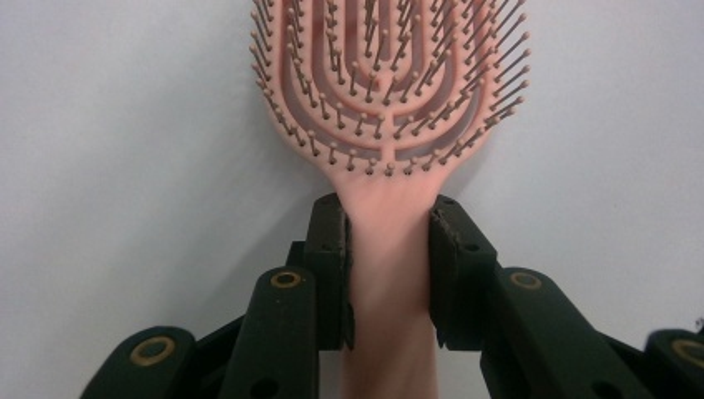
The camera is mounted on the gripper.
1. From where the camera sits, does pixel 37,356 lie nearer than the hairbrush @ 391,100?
no
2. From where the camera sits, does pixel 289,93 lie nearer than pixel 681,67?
yes
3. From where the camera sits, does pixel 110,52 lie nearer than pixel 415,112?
no
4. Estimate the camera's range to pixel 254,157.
11.9 cm
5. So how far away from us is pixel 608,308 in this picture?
12.0 cm
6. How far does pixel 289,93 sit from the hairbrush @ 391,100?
2.5 cm
